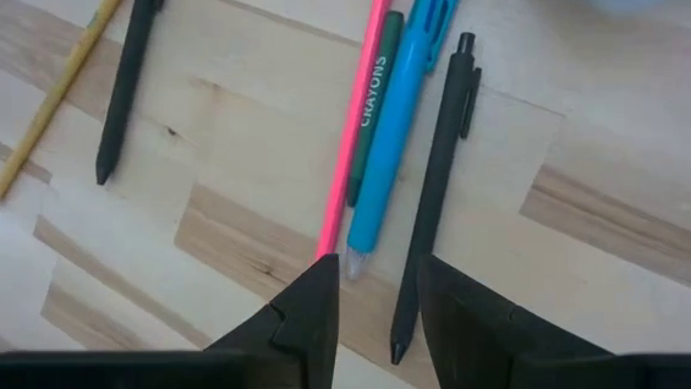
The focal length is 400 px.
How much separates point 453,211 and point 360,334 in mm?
72

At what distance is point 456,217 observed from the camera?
173mm

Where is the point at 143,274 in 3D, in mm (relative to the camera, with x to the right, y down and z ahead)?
(-114, 45, 222)

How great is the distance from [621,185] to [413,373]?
11.6cm

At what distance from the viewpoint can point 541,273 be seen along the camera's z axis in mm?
163

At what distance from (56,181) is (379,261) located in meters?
0.206

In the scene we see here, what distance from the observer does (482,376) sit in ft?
0.223

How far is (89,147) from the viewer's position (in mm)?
234

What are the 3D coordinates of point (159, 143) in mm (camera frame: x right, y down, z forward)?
(-103, -28, 219)

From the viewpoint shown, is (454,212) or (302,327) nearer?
(302,327)

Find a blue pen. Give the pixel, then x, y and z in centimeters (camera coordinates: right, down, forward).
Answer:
(395,125), at (2.1, -2.9, 17.0)

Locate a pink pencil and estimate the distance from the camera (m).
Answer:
(352,125), 0.181 m

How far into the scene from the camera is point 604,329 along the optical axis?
0.156 m

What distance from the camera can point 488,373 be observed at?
0.066m

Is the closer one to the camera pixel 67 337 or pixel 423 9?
pixel 423 9

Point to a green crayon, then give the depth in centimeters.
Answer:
(374, 102), 17.6 centimeters

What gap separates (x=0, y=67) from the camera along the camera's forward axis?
0.839ft

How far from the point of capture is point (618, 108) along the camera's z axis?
15.5 centimetres

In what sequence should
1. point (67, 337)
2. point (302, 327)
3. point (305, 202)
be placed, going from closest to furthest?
1. point (302, 327)
2. point (305, 202)
3. point (67, 337)

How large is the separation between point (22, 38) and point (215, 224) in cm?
18.4
